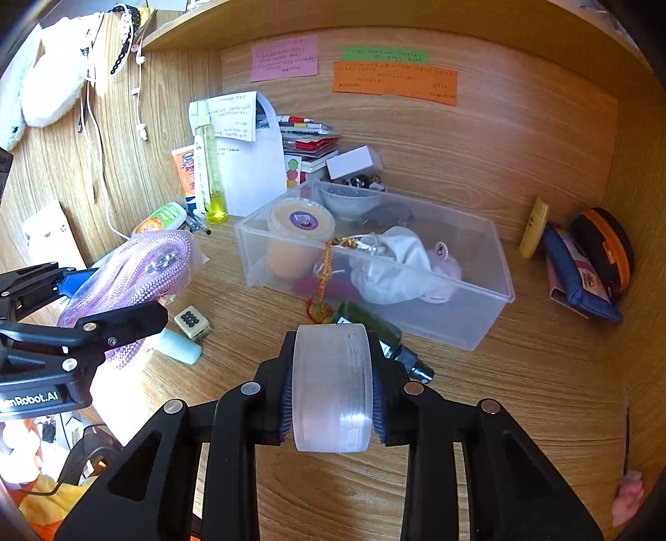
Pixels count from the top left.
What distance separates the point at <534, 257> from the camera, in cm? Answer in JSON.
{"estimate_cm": 34.0}
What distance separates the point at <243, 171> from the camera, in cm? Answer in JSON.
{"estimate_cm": 37.7}
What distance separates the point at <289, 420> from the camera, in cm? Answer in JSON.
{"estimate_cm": 7.4}
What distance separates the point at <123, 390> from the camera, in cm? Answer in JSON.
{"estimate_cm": 16.1}
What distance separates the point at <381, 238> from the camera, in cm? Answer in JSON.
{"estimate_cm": 23.4}
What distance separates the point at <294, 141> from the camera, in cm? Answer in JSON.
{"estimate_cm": 32.3}
